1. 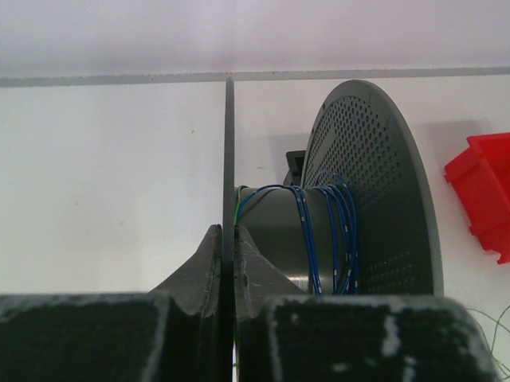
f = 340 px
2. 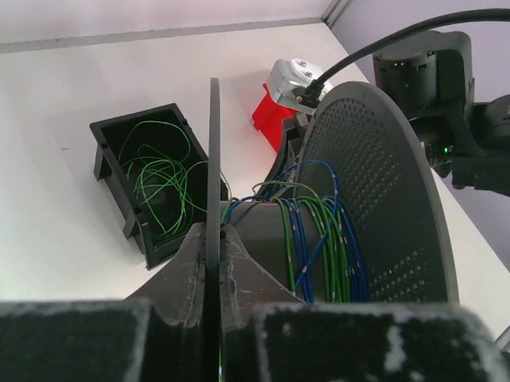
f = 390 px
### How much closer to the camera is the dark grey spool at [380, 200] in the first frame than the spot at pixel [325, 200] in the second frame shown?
3.9 cm

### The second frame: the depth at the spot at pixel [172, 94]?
~61.6 cm

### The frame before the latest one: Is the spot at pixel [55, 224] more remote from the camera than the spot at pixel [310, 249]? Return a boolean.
true

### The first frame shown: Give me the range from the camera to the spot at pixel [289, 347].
~3.1 cm

